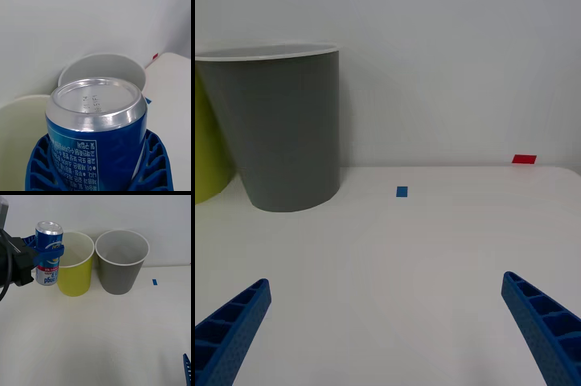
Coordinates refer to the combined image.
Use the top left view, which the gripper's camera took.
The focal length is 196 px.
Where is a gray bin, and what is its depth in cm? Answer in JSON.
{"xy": [101, 66], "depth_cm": 56.1}
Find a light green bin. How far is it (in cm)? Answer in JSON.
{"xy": [4, 149], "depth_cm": 42.6}
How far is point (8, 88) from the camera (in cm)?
40.2
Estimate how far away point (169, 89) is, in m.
0.717
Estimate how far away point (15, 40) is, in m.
0.376
